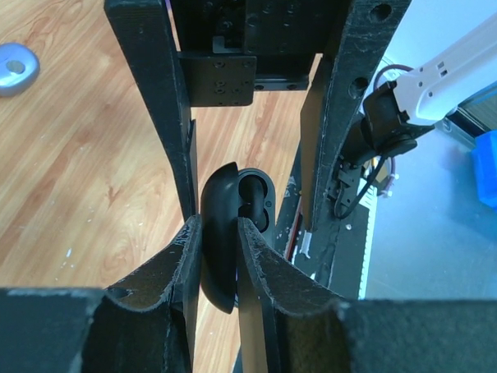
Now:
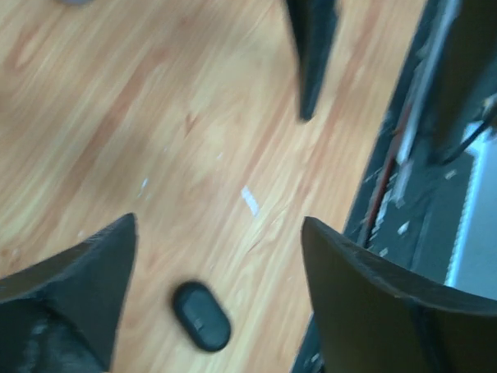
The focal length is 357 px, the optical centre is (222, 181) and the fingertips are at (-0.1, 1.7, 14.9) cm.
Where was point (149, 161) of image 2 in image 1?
[73, 233]
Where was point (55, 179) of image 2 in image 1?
out of view
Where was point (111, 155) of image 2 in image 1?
[36, 229]
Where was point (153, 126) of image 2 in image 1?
[77, 201]
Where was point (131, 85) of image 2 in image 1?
[58, 162]
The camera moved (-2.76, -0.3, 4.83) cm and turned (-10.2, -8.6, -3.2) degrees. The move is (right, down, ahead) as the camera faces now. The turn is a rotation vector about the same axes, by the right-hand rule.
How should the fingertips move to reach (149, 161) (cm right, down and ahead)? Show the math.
Same point in image 1: (73, 233)
Lens distortion: small, but the parallax is too slight for a reliable depth
Depth ≈ 33.3 cm
Right of the camera = (x - centre x) * depth / focal length = (149 - 222) * 33.3 / 357 = -6.8 cm
Down from the camera = (y - centre y) * depth / focal length = (161 - 181) * 33.3 / 357 = -1.9 cm
From the fingertips = (right, down, depth) - fingertips = (-6.8, -1.9, 33.3) - (-0.1, 1.7, 14.9) = (-6.7, -3.6, 18.4) cm
Between the fingers? no
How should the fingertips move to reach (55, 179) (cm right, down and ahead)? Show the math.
Same point in image 1: out of view, so can't triangulate
Depth ≈ 30.3 cm
Right of the camera = (x - centre x) * depth / focal length = (55 - 222) * 30.3 / 357 = -14.2 cm
Down from the camera = (y - centre y) * depth / focal length = (179 - 181) * 30.3 / 357 = -0.2 cm
From the fingertips = (right, down, depth) - fingertips = (-14.2, -0.2, 30.3) - (-0.1, 1.7, 14.9) = (-14.1, -1.9, 15.4) cm
Between the fingers? no
